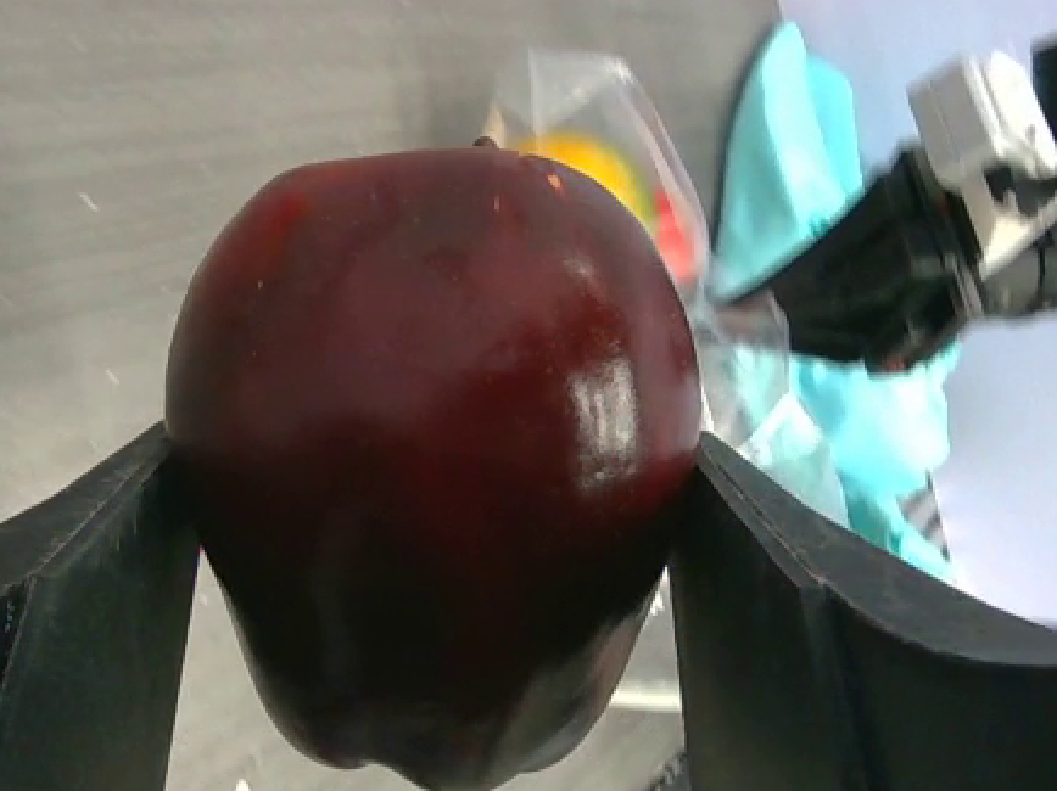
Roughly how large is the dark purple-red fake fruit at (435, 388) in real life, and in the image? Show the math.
Physical size ~ 8.1 cm
Endpoints: (346, 766), (492, 150)
Size in pixels = sqrt((492 - 346)**2 + (766 - 150)**2) = 633 px
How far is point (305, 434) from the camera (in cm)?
10.7
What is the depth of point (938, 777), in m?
0.06
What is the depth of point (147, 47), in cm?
30.7
